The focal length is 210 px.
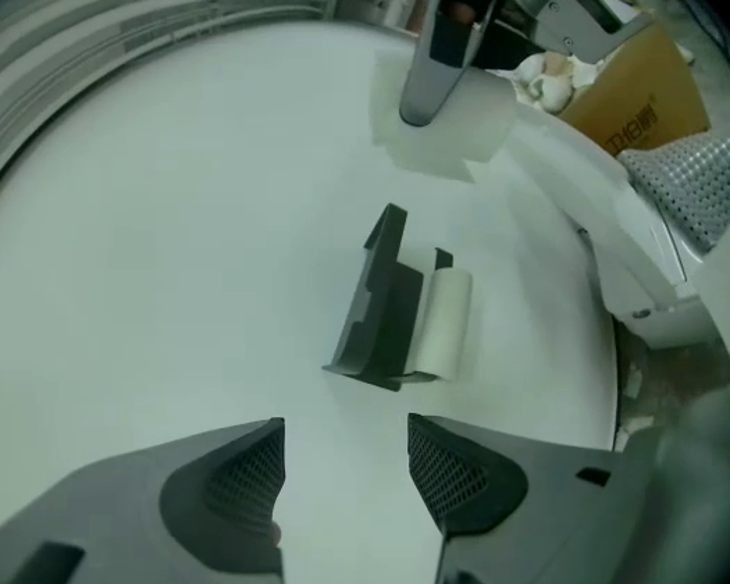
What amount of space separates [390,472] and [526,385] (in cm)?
28.9

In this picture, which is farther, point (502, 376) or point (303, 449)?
point (502, 376)

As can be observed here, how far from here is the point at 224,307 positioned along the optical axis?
0.203 metres

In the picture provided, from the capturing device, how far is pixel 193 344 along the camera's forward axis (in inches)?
6.99

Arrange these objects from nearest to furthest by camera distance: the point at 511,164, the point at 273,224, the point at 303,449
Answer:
the point at 303,449, the point at 273,224, the point at 511,164

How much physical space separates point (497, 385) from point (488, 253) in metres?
0.229

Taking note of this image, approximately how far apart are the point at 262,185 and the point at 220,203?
0.067 m

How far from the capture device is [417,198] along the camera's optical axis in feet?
1.175

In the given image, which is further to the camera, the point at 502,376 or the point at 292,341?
the point at 502,376

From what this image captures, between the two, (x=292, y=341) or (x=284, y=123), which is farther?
(x=284, y=123)

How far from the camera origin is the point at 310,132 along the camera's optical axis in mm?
355

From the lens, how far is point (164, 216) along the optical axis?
21.1 cm

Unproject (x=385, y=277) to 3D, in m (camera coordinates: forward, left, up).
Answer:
(0.183, -0.018, 0.013)

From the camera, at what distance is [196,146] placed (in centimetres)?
26.9

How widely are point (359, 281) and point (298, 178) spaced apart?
0.193 meters

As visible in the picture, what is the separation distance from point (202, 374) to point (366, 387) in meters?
0.183

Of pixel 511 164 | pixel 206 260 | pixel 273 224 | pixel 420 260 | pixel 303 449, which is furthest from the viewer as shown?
pixel 511 164

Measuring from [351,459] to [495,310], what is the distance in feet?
1.057

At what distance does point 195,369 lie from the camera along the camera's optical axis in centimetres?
16.9

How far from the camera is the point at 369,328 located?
16.7 cm

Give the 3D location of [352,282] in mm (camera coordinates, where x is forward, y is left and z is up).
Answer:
(265, 16, 12)

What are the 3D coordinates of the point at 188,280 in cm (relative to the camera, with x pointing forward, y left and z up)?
(19.8, 20.7, 1.9)

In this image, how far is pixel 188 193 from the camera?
0.768 feet
